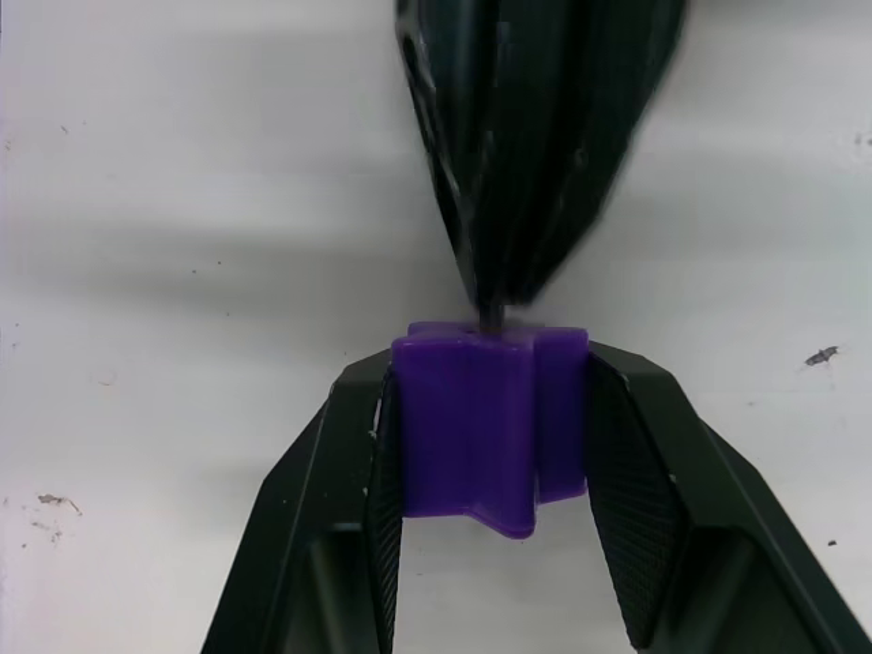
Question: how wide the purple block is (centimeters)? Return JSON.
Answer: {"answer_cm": 2.9}

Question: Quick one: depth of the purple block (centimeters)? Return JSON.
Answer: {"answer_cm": 7.8}

